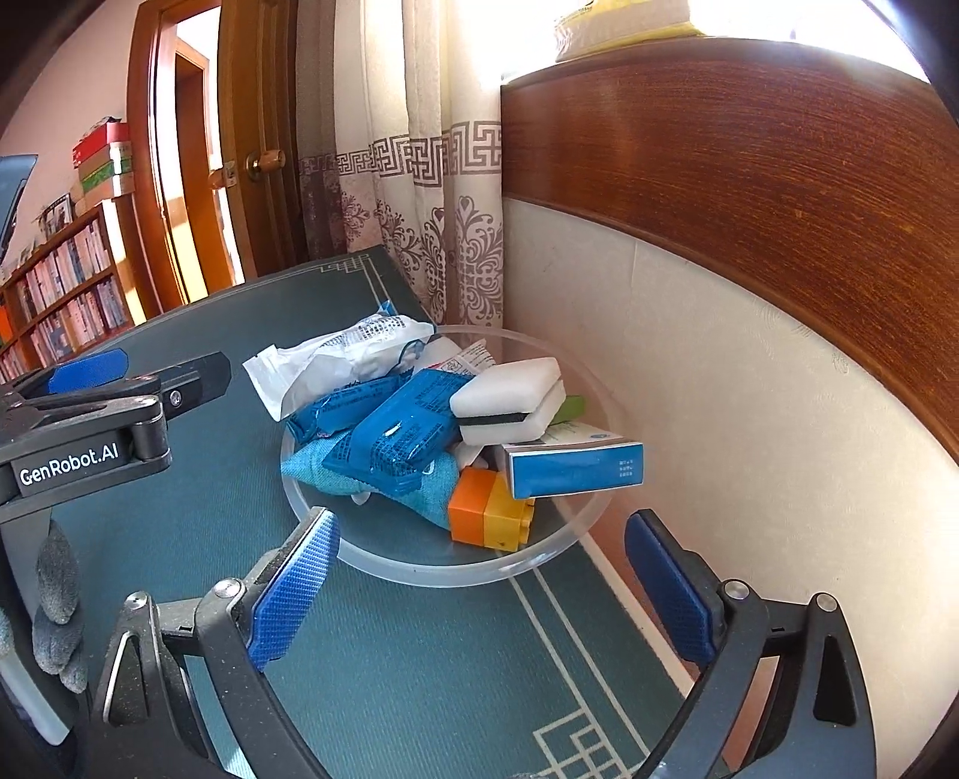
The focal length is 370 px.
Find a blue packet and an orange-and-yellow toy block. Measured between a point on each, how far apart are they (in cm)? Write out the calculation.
Blue packet: at (388, 450), depth ≈ 17.2 cm
Orange-and-yellow toy block: at (487, 518), depth ≈ 18.1 cm
Offset in the image plane ≈ 6.0 cm
Depth offset = 18.1 - 17.2 = 0.9 cm
Distance = sqrt(offset in the image plane^2 + depth offset^2) = sqrt(6.0^2 + 0.9^2) = 6.1 cm
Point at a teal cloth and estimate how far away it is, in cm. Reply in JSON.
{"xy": [304, 466], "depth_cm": 18.9}
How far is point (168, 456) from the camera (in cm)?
7.4
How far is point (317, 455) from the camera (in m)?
0.19
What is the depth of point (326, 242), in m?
0.89
